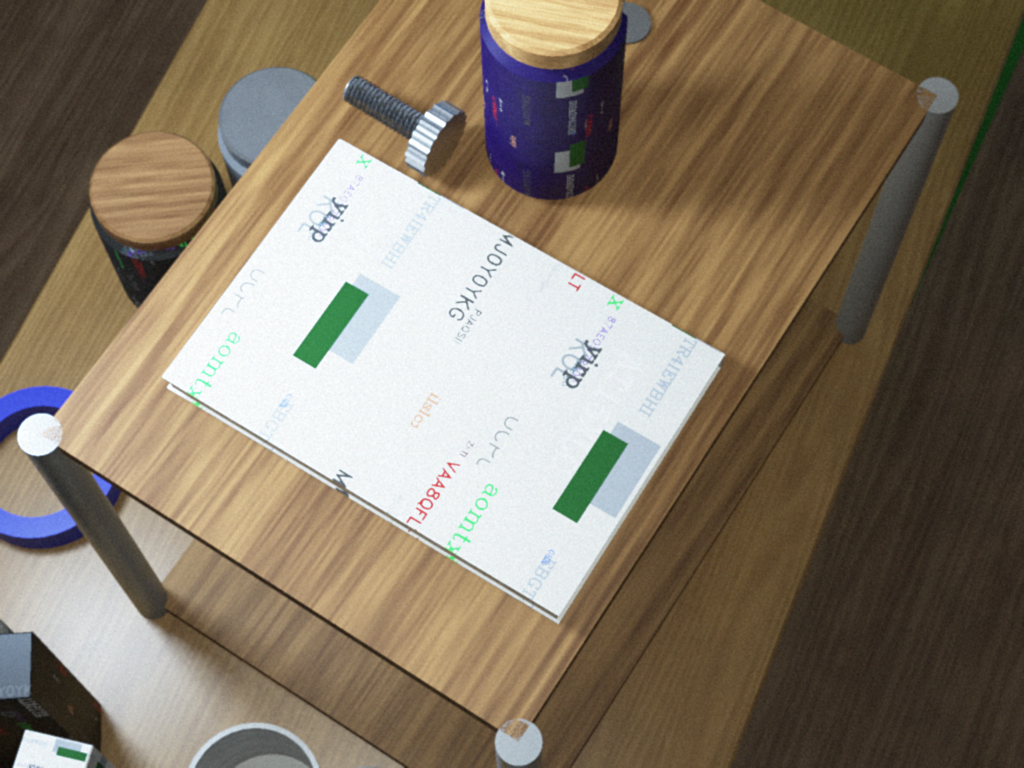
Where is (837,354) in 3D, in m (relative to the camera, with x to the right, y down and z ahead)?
(0.217, -0.020, 1.298)

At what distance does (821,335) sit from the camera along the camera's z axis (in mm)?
1290

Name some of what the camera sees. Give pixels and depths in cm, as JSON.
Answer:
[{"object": "bolt", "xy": [415, 126], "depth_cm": 98.8}]

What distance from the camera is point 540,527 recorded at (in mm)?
918

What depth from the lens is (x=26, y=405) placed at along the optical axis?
126.4 cm

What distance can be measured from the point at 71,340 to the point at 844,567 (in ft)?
2.81

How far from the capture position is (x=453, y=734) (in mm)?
1194

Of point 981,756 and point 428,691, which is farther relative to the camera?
point 981,756

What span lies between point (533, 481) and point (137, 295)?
44.9cm

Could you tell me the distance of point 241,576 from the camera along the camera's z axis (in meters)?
1.23

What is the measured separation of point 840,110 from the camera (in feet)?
3.33

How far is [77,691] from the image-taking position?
1.15 m

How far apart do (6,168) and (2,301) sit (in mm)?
153

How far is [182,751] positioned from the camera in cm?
120.4

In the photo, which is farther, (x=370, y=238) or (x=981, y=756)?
(x=981, y=756)

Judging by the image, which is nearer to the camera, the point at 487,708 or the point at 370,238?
the point at 487,708

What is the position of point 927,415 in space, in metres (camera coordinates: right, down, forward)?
(0.410, 0.031, 1.924)

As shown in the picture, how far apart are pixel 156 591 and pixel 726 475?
0.37 m
